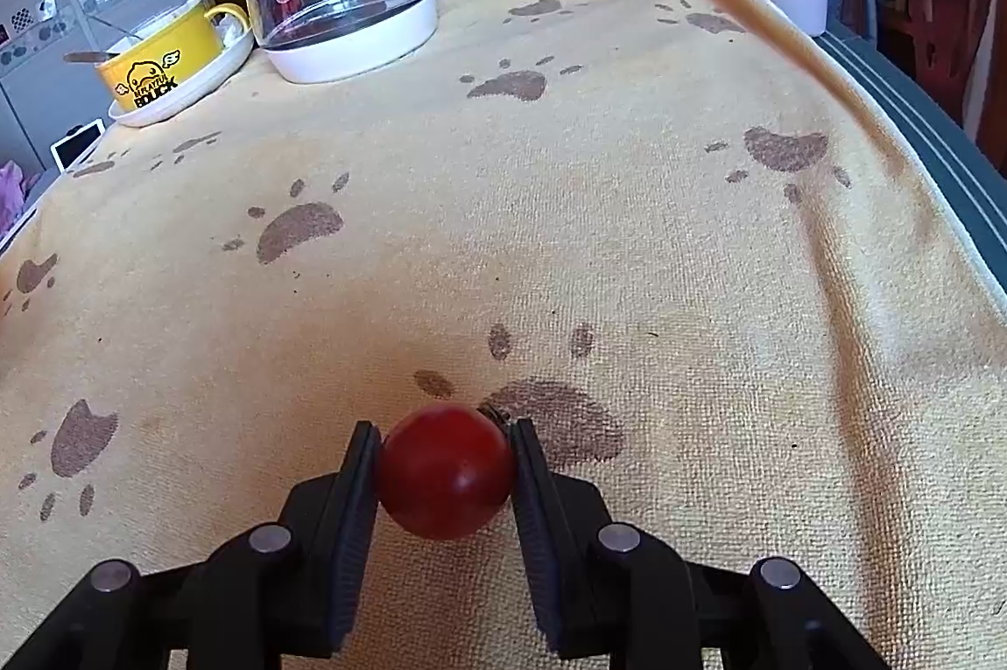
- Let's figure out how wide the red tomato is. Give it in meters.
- 0.027 m
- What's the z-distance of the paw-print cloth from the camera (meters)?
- 0.201 m
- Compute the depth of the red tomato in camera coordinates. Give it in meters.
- 0.101 m
